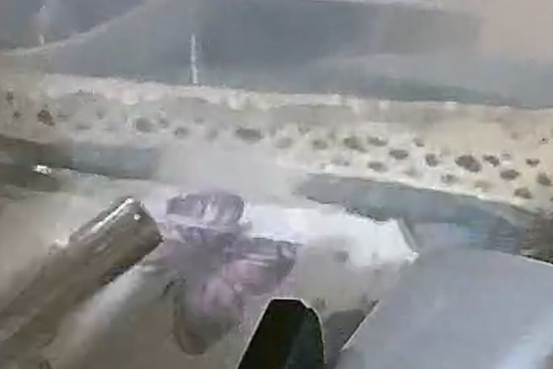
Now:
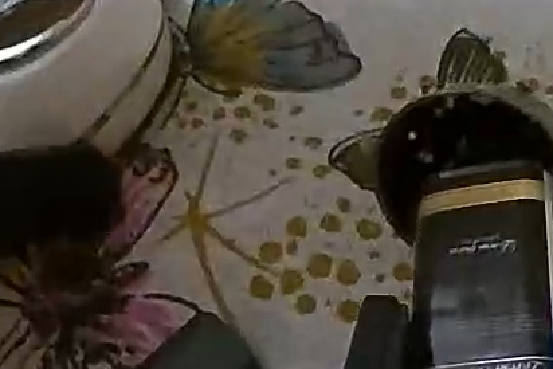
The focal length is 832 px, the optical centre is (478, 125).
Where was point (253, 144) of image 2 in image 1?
out of view
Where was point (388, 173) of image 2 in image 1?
out of view
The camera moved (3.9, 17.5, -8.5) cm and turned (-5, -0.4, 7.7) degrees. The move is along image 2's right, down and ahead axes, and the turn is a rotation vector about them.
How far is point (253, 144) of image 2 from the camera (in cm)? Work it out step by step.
Same point in image 1: out of view, so can't triangulate
Depth by eye ≈ 16.4 cm
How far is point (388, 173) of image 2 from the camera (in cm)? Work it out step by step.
Same point in image 1: out of view, so can't triangulate
Depth by eye ≈ 13.9 cm
